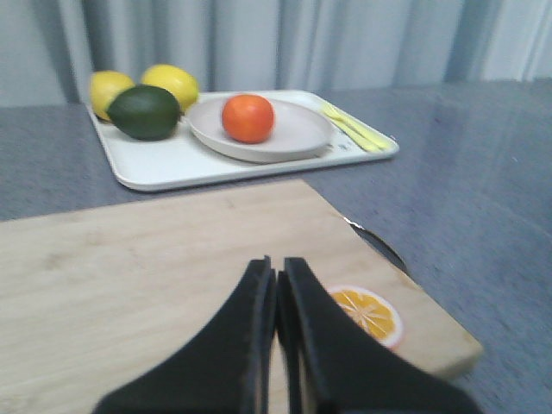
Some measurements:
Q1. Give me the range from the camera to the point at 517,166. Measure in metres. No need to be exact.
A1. 0.61 metres

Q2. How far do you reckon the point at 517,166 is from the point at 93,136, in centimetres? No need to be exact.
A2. 58 centimetres

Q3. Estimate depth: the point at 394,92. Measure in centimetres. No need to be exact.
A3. 90 centimetres

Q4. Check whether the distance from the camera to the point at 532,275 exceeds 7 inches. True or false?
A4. true

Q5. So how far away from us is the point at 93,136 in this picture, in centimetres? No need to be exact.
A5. 54 centimetres

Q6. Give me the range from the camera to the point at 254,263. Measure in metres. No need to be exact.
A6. 0.12 metres

